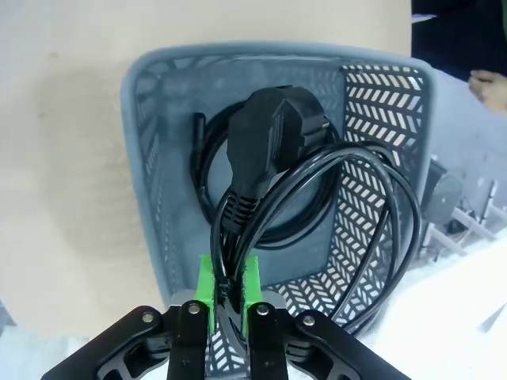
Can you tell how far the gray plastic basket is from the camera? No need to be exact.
26 centimeters.
